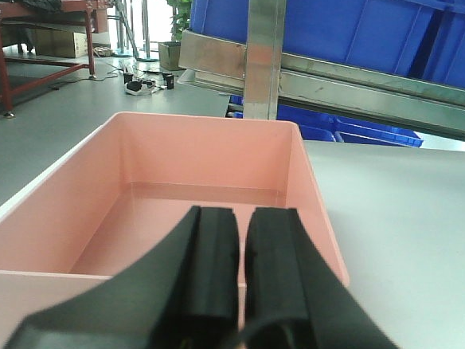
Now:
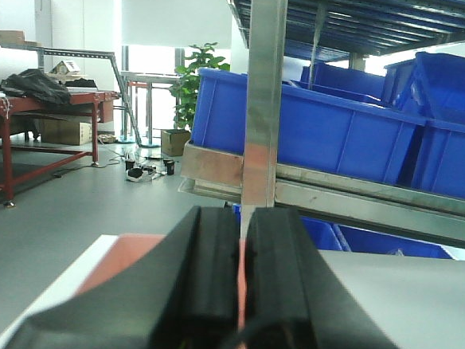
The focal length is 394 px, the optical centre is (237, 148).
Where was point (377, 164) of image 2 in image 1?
[389, 53]
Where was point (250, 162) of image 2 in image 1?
[253, 51]
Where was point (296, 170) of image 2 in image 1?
[302, 59]
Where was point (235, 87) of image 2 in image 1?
out of view
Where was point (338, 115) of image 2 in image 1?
out of view
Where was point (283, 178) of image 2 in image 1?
[289, 68]
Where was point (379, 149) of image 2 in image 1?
[392, 36]
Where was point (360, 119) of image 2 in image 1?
[374, 1]
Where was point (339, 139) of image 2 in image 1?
[350, 25]
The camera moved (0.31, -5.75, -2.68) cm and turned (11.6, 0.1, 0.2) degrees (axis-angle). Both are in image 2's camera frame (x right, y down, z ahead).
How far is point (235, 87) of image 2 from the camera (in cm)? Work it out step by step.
Same point in image 1: out of view, so can't triangulate
Depth: about 78.2 cm
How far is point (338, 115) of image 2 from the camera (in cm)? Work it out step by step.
Same point in image 1: out of view, so can't triangulate
Depth: about 78.3 cm
